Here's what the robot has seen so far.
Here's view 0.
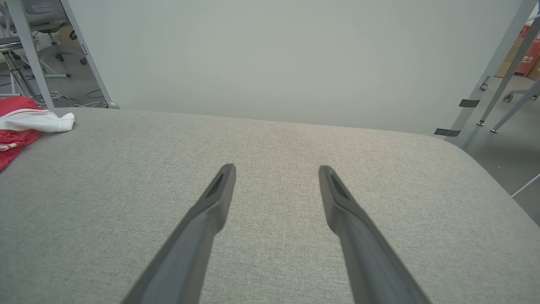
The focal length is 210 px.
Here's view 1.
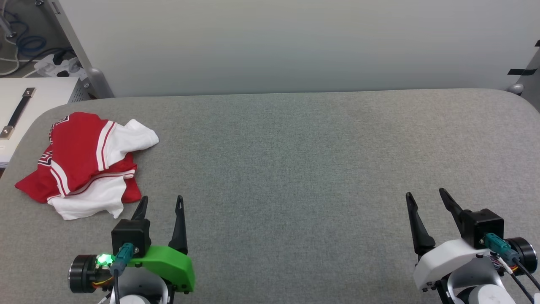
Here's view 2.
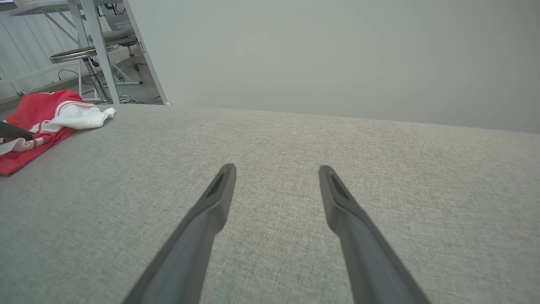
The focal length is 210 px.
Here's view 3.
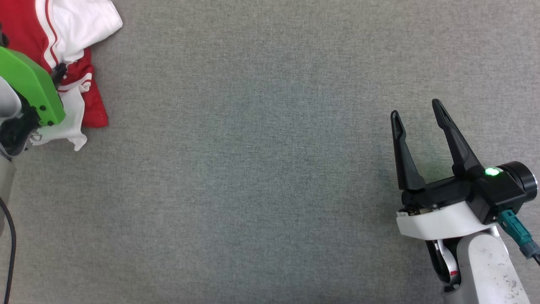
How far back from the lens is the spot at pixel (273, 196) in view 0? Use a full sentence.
The z-distance from the camera to the spot at pixel (273, 196) in view 0 is 10.9 inches.

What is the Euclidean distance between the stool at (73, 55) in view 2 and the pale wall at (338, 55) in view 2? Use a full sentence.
The stool at (73, 55) in view 2 and the pale wall at (338, 55) in view 2 sit about 53.6 inches from each other.

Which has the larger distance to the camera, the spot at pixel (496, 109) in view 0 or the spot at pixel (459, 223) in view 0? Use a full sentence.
Of the spot at pixel (496, 109) in view 0 and the spot at pixel (459, 223) in view 0, the one farther from the camera is the spot at pixel (496, 109) in view 0.

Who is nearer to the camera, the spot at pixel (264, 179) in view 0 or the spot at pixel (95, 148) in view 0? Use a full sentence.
Comparing how far the spot at pixel (264, 179) in view 0 and the spot at pixel (95, 148) in view 0 are from the camera, the nearer is the spot at pixel (264, 179) in view 0.

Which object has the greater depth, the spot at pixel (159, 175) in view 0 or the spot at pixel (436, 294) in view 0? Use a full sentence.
Of the spot at pixel (159, 175) in view 0 and the spot at pixel (436, 294) in view 0, the one farther from the camera is the spot at pixel (159, 175) in view 0.

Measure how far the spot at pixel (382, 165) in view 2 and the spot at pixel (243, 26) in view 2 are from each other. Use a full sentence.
The Euclidean distance from the spot at pixel (382, 165) in view 2 to the spot at pixel (243, 26) in view 2 measures 18.6 inches.

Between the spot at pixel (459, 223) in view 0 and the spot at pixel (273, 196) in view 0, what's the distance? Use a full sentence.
The estimated distance from the spot at pixel (273, 196) in view 0 to the spot at pixel (459, 223) in view 0 is 9.5 inches.

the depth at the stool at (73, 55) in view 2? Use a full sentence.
Measured from the camera, the stool at (73, 55) in view 2 is 41.2 inches away.

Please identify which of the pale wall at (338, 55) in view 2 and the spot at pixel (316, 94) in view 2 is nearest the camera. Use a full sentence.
Comparing the pale wall at (338, 55) in view 2 and the spot at pixel (316, 94) in view 2, the smaller distance from the camera belongs to the pale wall at (338, 55) in view 2.

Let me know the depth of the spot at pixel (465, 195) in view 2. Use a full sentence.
Seen from the camera, the spot at pixel (465, 195) in view 2 lies at a depth of 6.2 inches.

